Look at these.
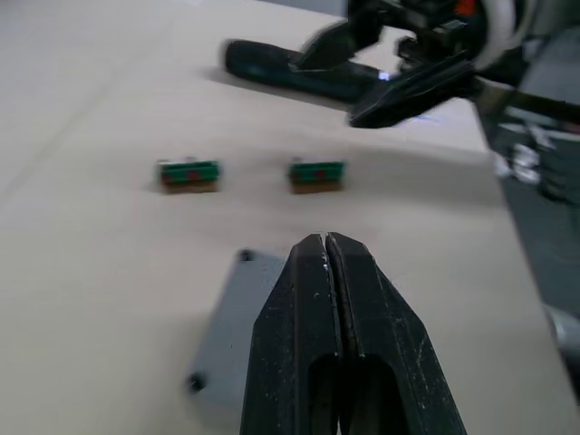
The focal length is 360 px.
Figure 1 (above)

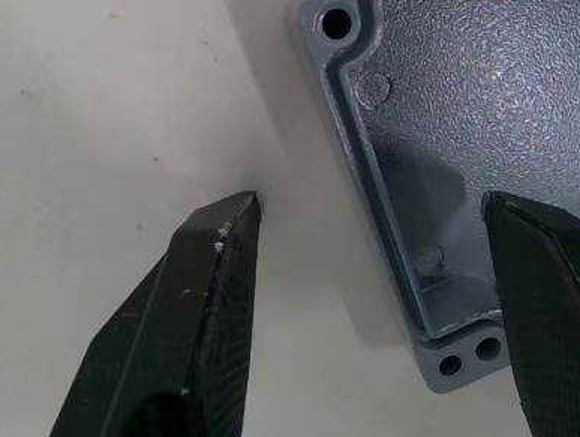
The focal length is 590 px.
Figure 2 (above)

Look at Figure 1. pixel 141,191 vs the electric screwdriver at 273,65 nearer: pixel 141,191
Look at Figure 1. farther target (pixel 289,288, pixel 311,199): pixel 311,199
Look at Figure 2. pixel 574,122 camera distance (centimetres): 10
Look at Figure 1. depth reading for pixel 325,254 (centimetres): 8
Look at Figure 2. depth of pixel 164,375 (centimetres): 6
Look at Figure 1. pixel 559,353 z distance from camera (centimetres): 22
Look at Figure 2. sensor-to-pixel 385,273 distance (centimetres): 10
